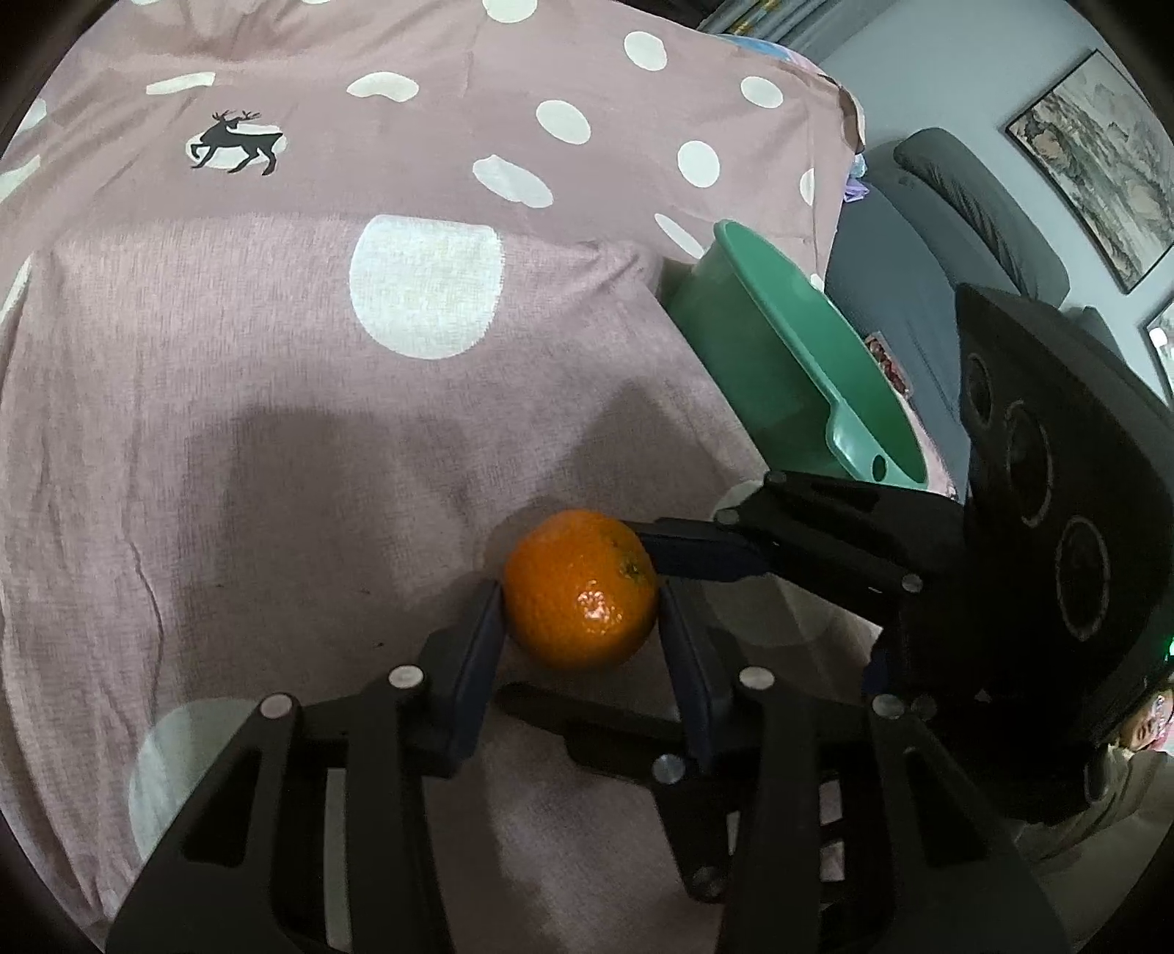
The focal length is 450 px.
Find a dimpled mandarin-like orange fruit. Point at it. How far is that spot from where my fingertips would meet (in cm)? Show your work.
Where the fingertips would meet: pixel (587, 597), depth ≈ 13.1 cm
Dimpled mandarin-like orange fruit: pixel (579, 591), depth ≈ 10.4 cm
Ahead = object depth − fingertip depth = 10.4 − 13.1 = -2.7 cm
Right of the fingertips ≈ -0.2 cm
Down from the fingertips ≈ -0.9 cm
Distance = √(ahead² + right² + down²) = √((-2.7)² + (-0.2)² + (-0.9)²) = 2.9 cm
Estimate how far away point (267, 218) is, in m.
0.106
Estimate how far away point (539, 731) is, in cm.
11.2
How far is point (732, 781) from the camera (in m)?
0.073
